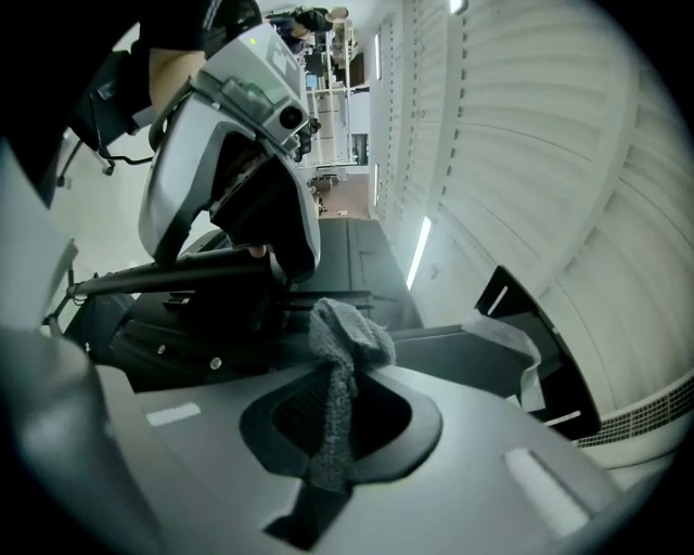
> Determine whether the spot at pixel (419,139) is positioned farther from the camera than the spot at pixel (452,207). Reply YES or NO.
YES
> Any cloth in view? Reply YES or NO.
YES
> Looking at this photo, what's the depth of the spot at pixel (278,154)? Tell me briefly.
Maybe 0.10 metres.
